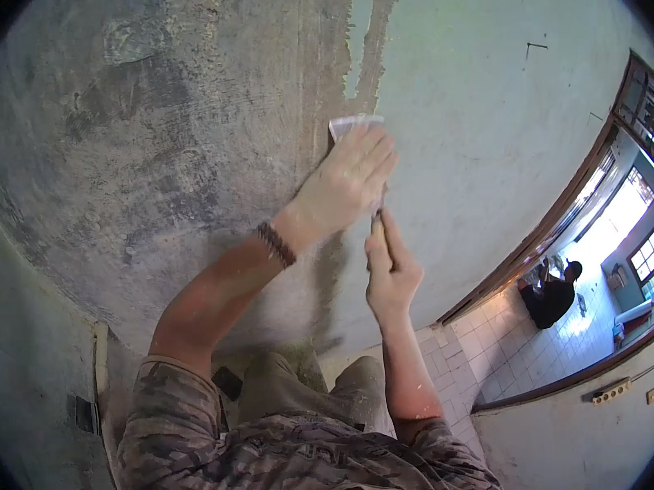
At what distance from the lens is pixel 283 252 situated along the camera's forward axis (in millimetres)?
273

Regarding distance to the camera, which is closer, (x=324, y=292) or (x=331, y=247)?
(x=331, y=247)

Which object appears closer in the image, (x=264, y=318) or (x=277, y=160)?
(x=277, y=160)

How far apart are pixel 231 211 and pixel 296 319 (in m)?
0.48

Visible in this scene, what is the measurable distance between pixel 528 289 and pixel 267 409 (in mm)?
2793

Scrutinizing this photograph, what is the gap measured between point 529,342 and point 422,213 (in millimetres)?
2403

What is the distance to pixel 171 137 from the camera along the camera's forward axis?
207 mm

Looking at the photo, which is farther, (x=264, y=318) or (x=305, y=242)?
(x=264, y=318)

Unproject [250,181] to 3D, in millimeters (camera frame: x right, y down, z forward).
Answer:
(-95, -79, 294)

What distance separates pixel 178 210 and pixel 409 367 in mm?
370

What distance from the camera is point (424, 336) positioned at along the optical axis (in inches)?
67.11

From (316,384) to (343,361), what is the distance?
0.78 meters

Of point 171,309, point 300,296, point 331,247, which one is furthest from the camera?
point 300,296

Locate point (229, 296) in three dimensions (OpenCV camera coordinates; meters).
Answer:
(-0.105, 0.055, 0.254)

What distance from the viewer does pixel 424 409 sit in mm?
293

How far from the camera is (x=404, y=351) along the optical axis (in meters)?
0.30

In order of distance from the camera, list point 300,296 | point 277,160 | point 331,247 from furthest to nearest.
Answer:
point 300,296, point 331,247, point 277,160

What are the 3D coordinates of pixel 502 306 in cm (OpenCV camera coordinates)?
(169.2, 58.3, 194.6)

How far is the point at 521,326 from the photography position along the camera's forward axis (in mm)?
1822

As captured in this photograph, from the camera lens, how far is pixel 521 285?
208.1 centimetres

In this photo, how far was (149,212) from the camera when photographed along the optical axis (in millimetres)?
264

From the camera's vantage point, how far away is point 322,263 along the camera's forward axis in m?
0.50

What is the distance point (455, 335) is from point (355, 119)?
77.00 inches
